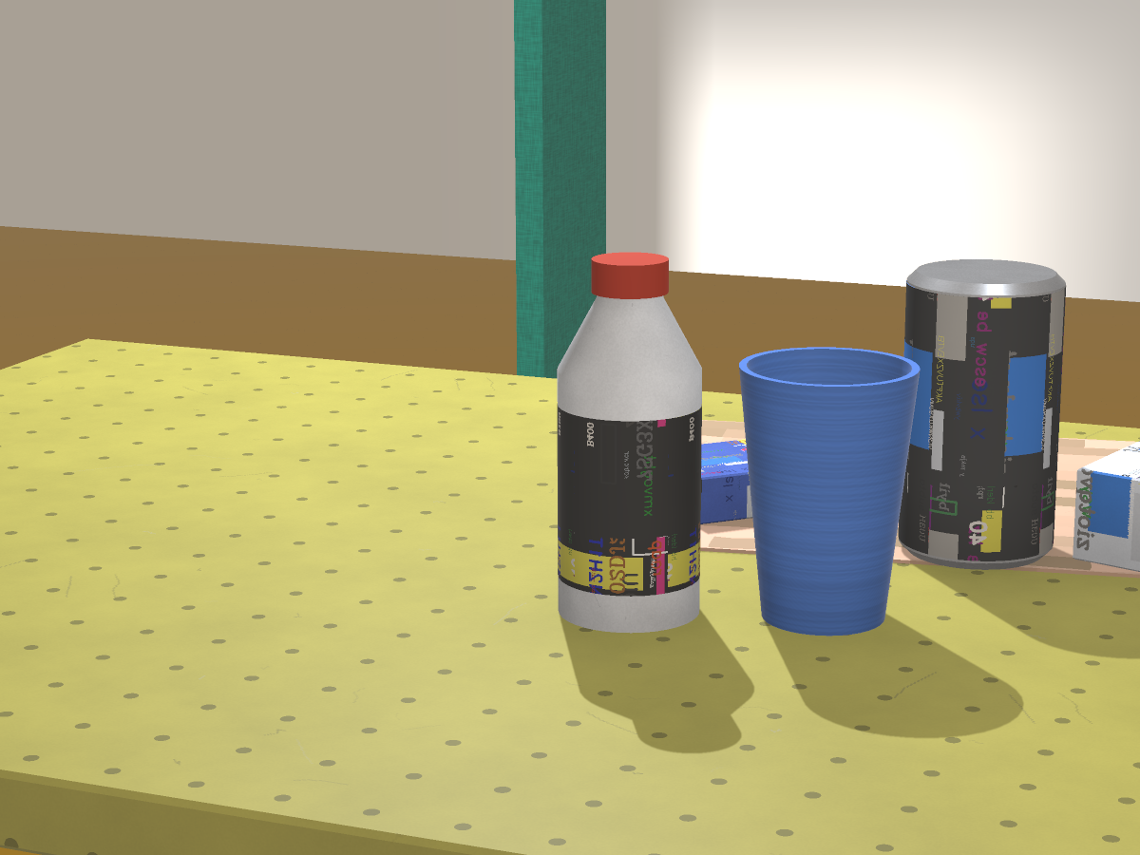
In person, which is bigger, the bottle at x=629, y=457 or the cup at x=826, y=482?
The bottle
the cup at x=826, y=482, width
5.8 centimeters
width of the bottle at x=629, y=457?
5.6 centimeters
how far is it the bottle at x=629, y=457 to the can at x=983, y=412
16.4 centimeters
